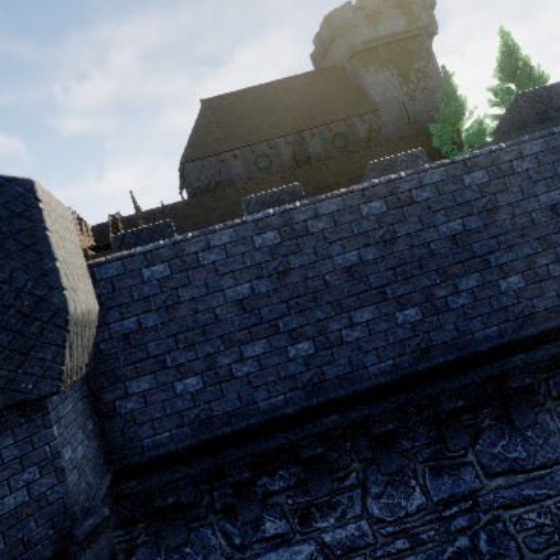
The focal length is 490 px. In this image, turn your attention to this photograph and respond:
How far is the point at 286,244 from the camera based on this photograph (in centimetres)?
647

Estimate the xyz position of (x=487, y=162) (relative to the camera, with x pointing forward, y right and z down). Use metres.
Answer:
(7.09, 2.80, -1.64)

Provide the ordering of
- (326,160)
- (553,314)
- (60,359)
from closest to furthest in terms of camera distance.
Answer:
1. (60,359)
2. (553,314)
3. (326,160)

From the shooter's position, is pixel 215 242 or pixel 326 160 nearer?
pixel 215 242

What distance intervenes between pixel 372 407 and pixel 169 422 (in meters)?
2.64

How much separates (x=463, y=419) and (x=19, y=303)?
242 inches

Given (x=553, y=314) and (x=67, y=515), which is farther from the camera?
(x=553, y=314)

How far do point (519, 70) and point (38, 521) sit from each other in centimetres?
3634

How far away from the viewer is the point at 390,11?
3748 centimetres

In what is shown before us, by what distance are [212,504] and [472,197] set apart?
5.45m

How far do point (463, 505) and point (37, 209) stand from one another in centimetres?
678

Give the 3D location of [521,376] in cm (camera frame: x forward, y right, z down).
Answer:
(717, 320, 129)

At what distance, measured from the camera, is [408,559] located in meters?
7.09

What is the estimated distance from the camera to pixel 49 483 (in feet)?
13.4

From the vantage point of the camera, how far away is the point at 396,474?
7.12 m

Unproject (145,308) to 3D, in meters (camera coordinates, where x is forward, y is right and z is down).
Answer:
(6.06, -1.73, 0.35)

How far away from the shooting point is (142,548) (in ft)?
20.9

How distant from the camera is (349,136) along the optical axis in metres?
36.9

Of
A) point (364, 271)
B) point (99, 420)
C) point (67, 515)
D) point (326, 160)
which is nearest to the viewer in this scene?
point (67, 515)

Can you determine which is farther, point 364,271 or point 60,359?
point 364,271

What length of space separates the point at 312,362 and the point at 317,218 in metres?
1.89

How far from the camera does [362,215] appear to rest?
670cm

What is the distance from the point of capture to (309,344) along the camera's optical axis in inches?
254
